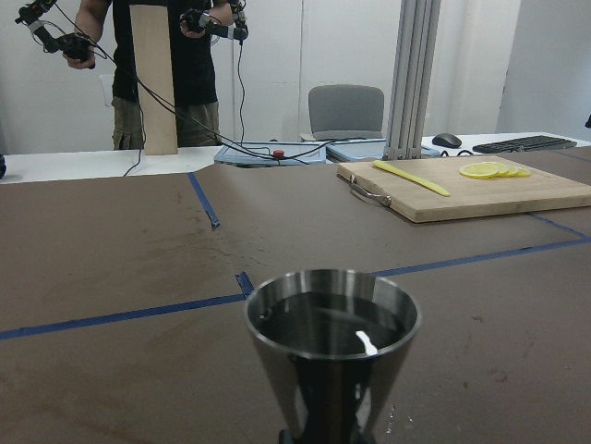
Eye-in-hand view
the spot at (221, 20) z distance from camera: 1346 mm
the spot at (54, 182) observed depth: 639 mm
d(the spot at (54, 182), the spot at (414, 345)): 575 mm
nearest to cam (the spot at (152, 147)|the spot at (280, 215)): the spot at (280, 215)
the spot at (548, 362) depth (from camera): 291 mm
